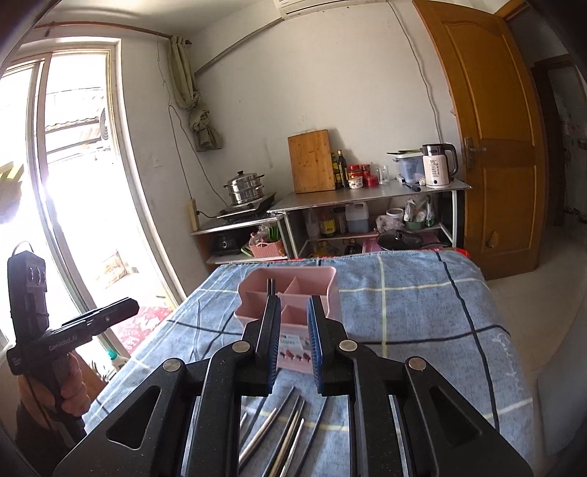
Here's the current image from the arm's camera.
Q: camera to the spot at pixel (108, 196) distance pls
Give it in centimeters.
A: about 253.2cm
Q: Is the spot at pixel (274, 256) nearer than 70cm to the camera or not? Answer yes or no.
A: no
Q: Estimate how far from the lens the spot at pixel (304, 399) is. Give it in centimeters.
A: about 26.9cm
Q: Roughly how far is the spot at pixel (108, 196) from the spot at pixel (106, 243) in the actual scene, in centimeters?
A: about 90.8cm
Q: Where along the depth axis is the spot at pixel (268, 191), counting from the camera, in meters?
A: about 1.777m
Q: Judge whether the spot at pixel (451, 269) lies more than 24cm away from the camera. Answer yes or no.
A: yes
